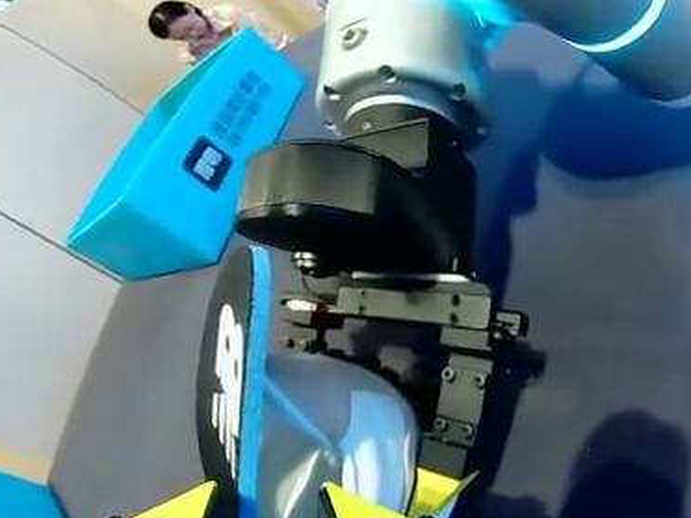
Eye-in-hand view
Say which is nearer to the lens: the surface at (64, 322) or the surface at (257, 396). Answer in a sentence.
The surface at (257, 396) is in front.

Let me check the distance from the surface at (69, 151) to the surface at (402, 60). Tell me briefly.
Looks like 173.1 cm.

Report the depth value at the surface at (69, 151). Tell me briefly.
Maybe 135.9 cm.

Distance of the surface at (556, 465) from the lens? Answer in a sentence.
I'd say 15.3 cm.

Now find how far the surface at (584, 372) is from the surface at (64, 322). Answer in a sentence.
I'd say 161.9 cm.

What is the depth value of the surface at (584, 372)? Tell me briefly.
About 17.1 cm.

